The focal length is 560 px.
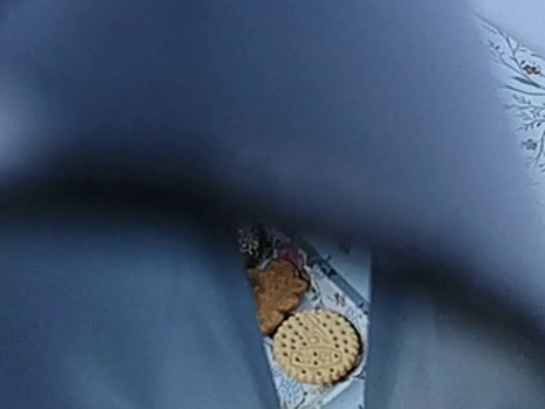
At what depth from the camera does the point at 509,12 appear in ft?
1.713

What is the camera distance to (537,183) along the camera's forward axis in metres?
0.401

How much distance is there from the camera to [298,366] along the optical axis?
1.014 feet

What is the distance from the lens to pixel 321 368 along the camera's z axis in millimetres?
308
